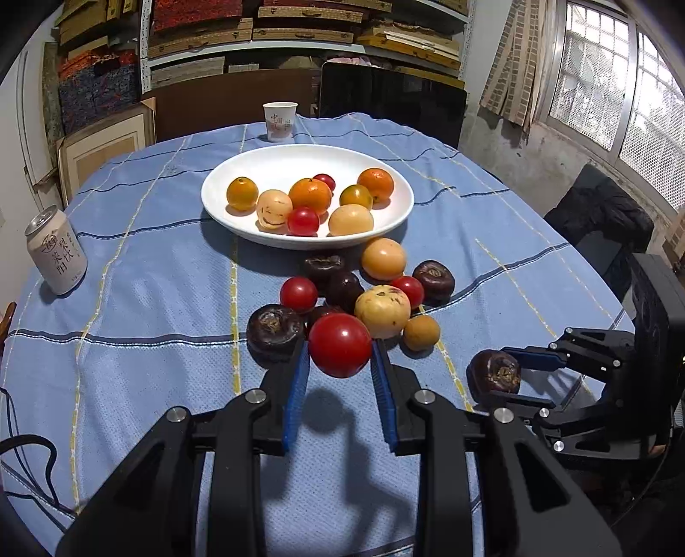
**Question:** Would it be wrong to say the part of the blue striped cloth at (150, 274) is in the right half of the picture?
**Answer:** Yes.

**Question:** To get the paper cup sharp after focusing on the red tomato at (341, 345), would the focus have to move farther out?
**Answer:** Yes.

